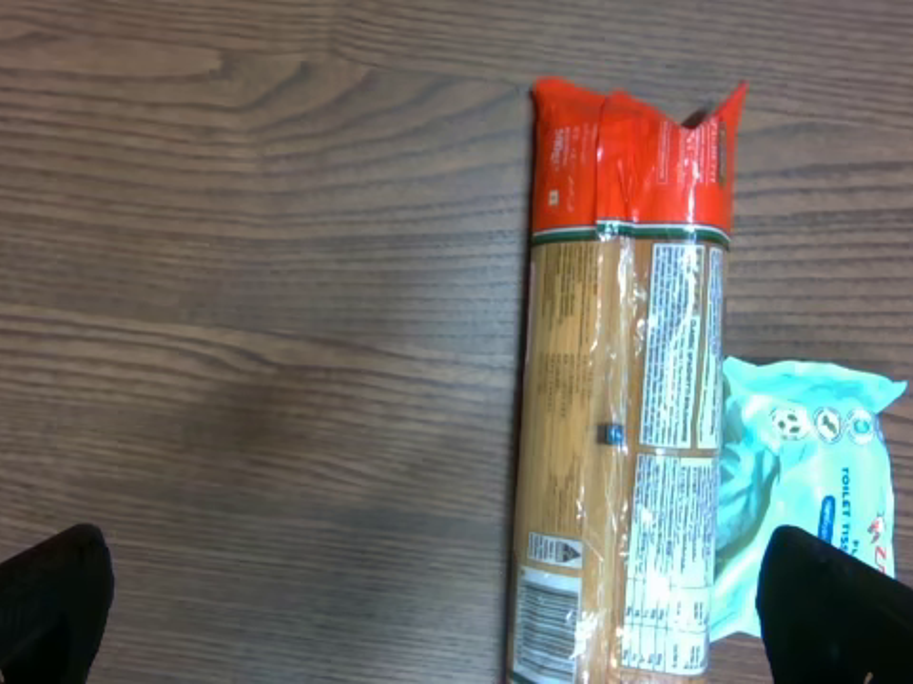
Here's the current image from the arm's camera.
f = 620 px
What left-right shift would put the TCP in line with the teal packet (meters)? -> right by 0.150 m
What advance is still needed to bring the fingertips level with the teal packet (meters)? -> 0.126 m
